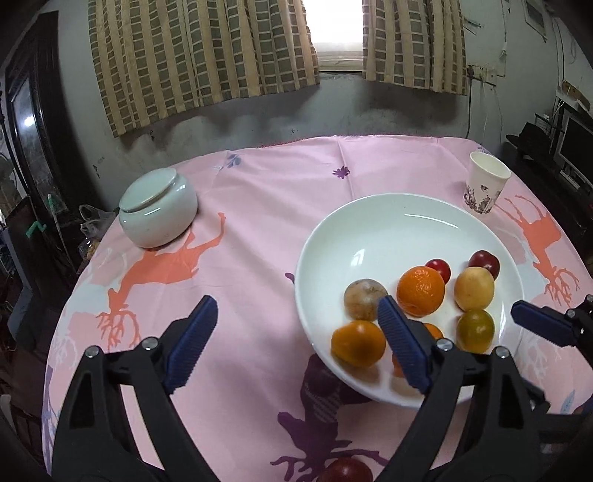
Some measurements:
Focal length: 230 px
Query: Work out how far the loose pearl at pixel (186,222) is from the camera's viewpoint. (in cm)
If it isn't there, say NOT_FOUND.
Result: NOT_FOUND
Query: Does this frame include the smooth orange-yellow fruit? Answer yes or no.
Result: yes
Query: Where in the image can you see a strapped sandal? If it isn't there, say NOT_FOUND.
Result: NOT_FOUND
